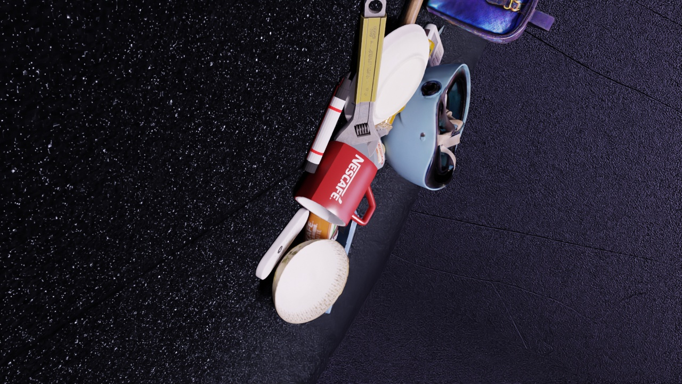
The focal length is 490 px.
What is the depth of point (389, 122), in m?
0.880
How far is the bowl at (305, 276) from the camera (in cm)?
79.2
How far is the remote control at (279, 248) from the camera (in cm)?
75.1
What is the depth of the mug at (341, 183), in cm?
72.5
